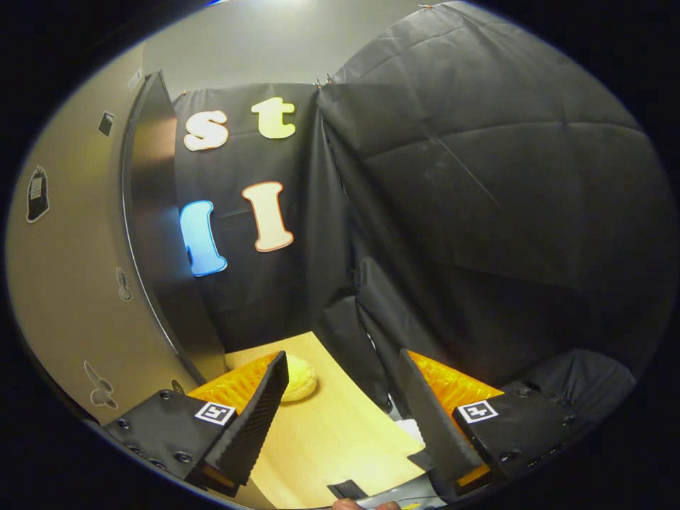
- Does the point at column 451, row 329 appear closer to the camera than the point at column 404, row 144 in this picture? Write 1 for yes and 0 for no.
- 0
- Quick one: depth of the point at column 218, row 123 in centimeters?
- ~66.3 cm
- Depth check: which is nearer the camera, the point at column 341, row 255 or the point at column 203, row 154?
- The point at column 203, row 154
- Tell me how far into the scene the point at column 367, row 190 sits, measured from the camera. [centimeters]
- ~77.2 cm
